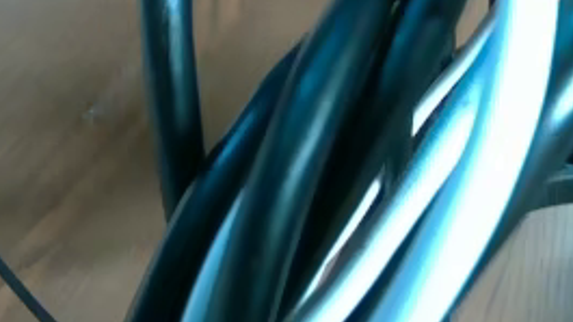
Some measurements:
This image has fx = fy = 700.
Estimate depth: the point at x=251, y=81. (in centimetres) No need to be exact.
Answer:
Somewhere near 58 centimetres.
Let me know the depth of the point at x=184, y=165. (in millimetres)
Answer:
It's 86 millimetres away.
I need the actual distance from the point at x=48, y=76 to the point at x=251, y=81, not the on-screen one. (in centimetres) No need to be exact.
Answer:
About 16 centimetres.
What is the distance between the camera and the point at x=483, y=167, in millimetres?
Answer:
Maybe 68 millimetres.
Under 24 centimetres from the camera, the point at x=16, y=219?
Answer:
No.
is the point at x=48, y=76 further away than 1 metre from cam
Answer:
No.
